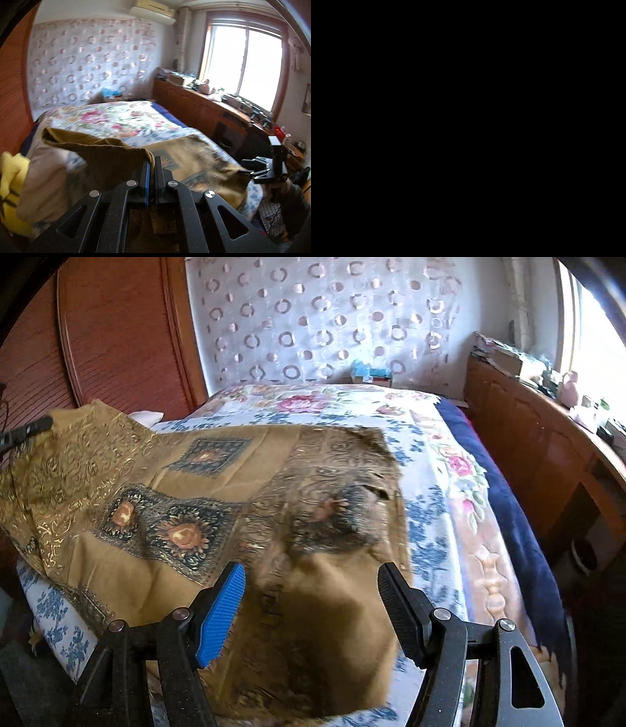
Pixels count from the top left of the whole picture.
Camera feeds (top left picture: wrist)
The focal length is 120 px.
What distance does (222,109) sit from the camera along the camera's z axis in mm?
1276

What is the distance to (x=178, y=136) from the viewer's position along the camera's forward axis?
490mm

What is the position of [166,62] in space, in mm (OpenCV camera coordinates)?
(300, -1407, 2170)

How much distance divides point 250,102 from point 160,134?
1628 mm

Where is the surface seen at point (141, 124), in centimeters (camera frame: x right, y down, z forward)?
(-10.1, -6.1, 108.1)

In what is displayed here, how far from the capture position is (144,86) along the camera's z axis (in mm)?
2206

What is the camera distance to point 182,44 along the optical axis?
175.2 cm

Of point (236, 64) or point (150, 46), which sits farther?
point (150, 46)

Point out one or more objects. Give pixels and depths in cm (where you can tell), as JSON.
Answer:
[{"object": "brown patterned cloth", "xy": [108, 153]}, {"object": "bed", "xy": [120, 116], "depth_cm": 115.9}]

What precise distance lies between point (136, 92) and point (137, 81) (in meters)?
0.219

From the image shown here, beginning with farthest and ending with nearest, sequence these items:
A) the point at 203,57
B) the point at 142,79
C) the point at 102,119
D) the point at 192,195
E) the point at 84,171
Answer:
1. the point at 142,79
2. the point at 203,57
3. the point at 102,119
4. the point at 84,171
5. the point at 192,195

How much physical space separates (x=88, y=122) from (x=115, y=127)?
0.277 m

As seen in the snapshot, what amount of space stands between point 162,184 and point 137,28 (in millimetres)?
2308

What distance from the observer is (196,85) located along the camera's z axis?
5.975ft

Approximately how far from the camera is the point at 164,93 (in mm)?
2092

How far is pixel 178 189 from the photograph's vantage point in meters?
0.066

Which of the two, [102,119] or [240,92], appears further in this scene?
[240,92]

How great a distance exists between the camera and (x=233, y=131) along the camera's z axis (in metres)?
1.318
